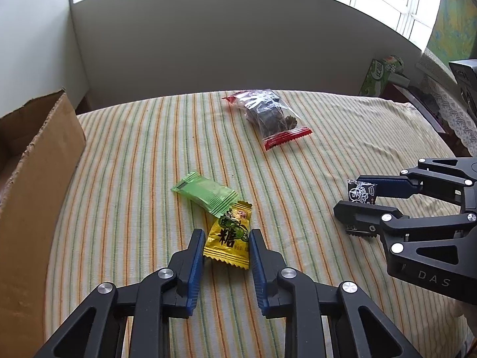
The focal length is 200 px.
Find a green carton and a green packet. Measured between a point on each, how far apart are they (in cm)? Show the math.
Green carton: pixel (379, 75), depth ~ 58.6 cm
Green packet: pixel (204, 194), depth ~ 13.8 cm
Gap in the image plane ~ 80.4 cm
Depth gap = 58.6 - 13.8 = 44.8 cm
Total distance = sqrt(gap in the image plane**2 + depth gap**2) = sqrt(80.4**2 + 44.8**2) = 92.0 cm
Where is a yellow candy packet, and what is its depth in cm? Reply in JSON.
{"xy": [229, 239], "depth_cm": 11.9}
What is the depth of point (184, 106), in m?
0.210
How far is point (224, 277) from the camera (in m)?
0.114
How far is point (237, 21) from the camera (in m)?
0.463
